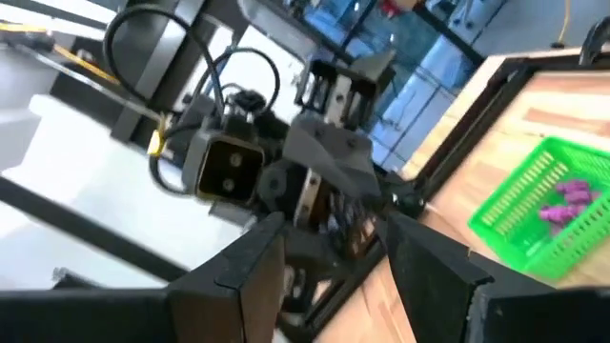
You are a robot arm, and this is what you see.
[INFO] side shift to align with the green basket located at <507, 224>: 10.0 inches to the right
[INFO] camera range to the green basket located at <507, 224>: 16.3 inches
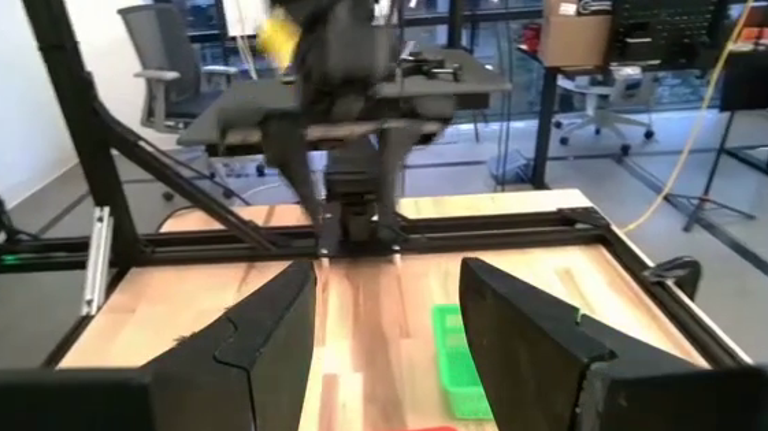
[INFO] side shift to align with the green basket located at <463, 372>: 4.2 inches to the right
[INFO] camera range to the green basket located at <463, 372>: 18.5 inches
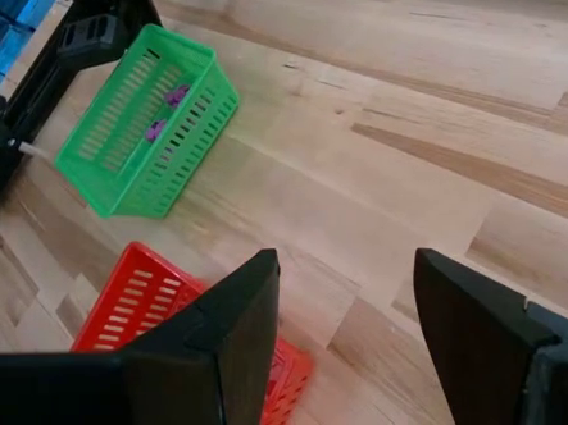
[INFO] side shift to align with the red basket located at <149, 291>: 5.1 inches to the left
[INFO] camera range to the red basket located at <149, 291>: 11.8 inches
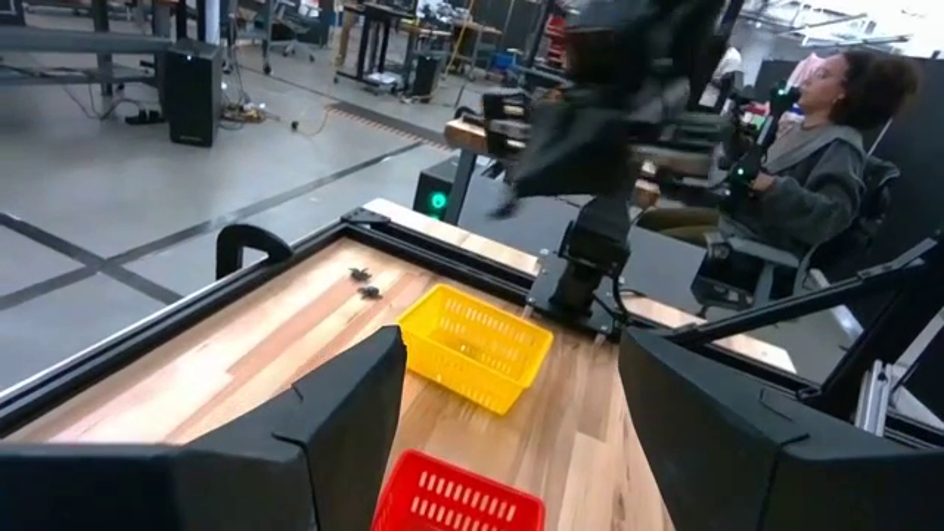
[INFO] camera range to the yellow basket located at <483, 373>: 18.7 inches
